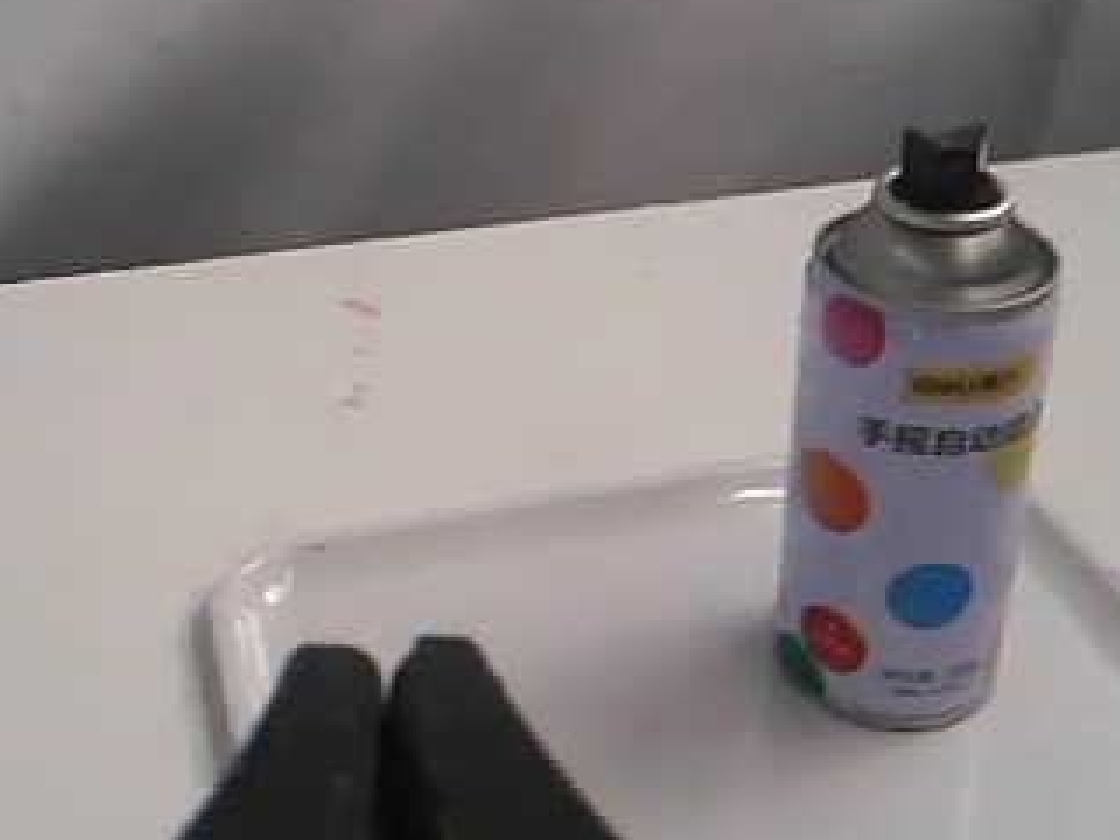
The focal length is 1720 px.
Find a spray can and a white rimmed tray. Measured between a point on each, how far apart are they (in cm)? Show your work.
Spray can: at (925, 488), depth ≈ 43.5 cm
White rimmed tray: at (1114, 789), depth ≈ 45.4 cm
Offset in the image plane ≈ 9.7 cm
Depth offset = 45.4 - 43.5 = 1.9 cm
Straight-line distance = √(offset in the image plane² + depth offset²) = √(9.7² + 1.9²) = 9.9 cm
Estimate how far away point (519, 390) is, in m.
0.635
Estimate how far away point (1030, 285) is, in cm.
41.4
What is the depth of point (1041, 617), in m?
0.513
